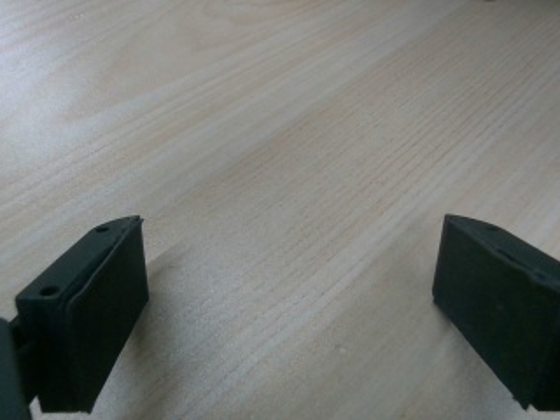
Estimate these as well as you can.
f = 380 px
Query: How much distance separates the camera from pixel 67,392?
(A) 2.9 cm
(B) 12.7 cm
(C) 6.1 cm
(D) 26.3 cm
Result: (C) 6.1 cm
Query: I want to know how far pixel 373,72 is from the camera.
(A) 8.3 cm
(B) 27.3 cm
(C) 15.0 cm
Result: (C) 15.0 cm
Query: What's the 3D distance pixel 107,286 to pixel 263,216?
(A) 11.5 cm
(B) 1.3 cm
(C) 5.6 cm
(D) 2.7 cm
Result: (C) 5.6 cm
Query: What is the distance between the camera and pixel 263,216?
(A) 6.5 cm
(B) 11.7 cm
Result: (B) 11.7 cm
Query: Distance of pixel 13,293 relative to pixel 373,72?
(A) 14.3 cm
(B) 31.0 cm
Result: (A) 14.3 cm
